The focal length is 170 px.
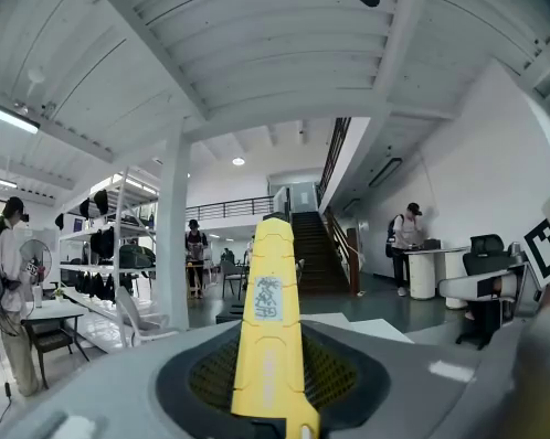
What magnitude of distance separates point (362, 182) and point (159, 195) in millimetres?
4296

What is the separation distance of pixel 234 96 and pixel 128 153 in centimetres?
176.7

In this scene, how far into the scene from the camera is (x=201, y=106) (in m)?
1.610

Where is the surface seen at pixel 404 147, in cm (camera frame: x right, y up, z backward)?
(230.4, 133.5, -249.1)

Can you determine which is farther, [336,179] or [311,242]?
[311,242]

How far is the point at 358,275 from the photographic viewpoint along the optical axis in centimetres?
287.2

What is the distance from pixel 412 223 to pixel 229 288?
13.111ft

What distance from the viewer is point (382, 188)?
3.837 meters

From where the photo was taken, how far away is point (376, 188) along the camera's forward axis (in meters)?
4.157

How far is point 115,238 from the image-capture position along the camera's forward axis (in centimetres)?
106.5

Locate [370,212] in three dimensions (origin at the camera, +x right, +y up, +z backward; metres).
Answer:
(2.834, 0.256, -4.633)

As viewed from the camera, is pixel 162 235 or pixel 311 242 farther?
pixel 311 242

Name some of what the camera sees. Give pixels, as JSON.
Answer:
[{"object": "knife", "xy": [268, 327]}]

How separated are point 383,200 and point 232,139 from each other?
221.73 inches

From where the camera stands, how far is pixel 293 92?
5.371ft

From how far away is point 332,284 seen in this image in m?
3.327

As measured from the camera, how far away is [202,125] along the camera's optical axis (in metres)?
1.735

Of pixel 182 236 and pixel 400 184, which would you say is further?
pixel 400 184
